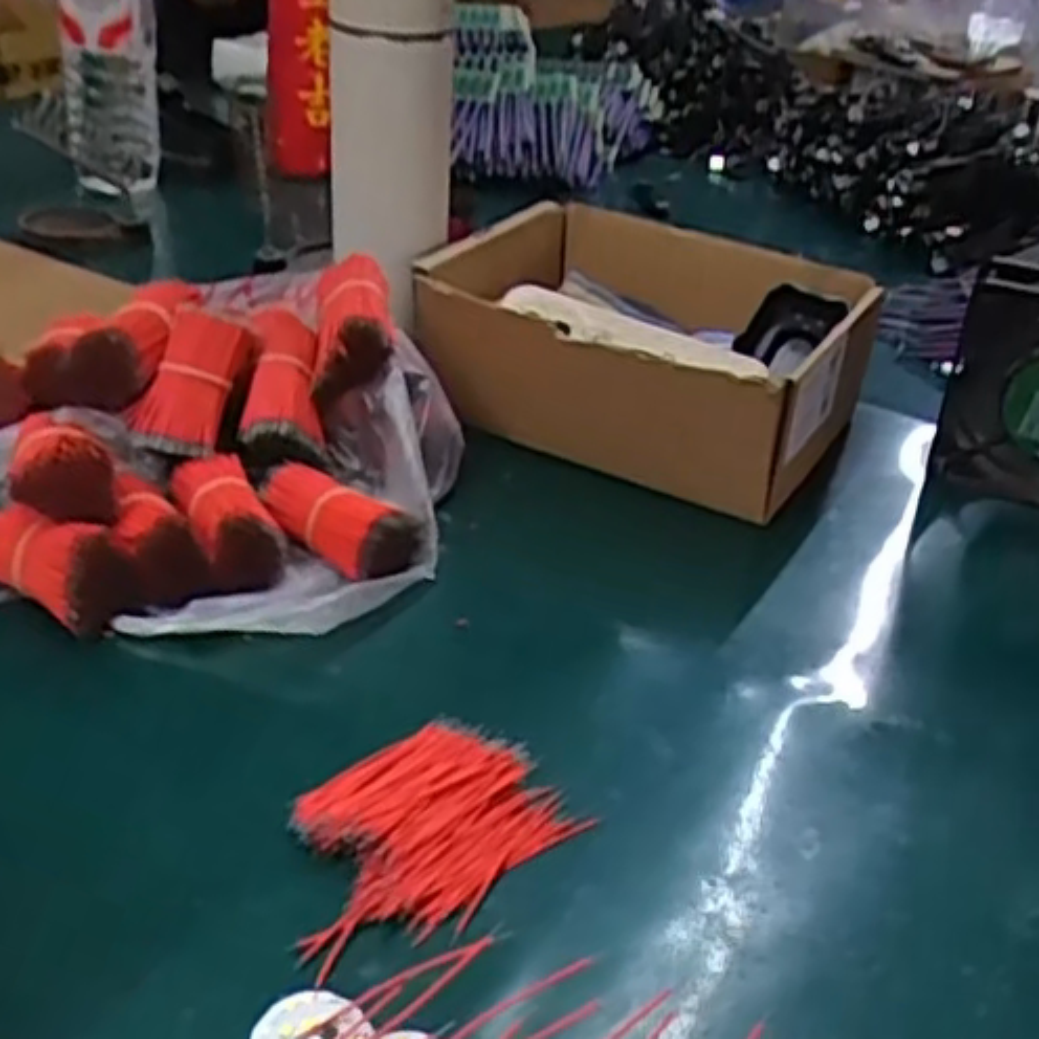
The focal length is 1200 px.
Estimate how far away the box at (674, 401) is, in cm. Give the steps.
Edge pixels: (413, 294), (856, 410)
Actual size ≈ 26.5 cm
Size in pixels = √((856 − 413)² + (410 − 294)²) = 458 px
Distance = focal length × actual size ÷ size in pixels = 1200 × 26.5 ÷ 458 = 69.4 cm
